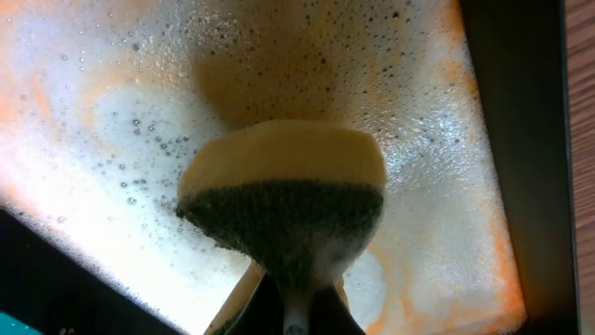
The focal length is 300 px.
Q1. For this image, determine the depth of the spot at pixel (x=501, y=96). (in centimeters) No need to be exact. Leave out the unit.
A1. 9

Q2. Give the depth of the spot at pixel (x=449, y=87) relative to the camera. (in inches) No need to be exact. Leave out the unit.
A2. 4

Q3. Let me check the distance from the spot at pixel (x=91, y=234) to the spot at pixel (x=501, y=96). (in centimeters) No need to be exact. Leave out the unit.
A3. 16

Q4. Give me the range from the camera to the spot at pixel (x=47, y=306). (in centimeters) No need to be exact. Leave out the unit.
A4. 12

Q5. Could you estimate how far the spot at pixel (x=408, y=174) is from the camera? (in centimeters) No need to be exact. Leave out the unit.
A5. 12

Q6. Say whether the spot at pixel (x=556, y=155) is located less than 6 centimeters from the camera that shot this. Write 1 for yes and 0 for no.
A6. 0

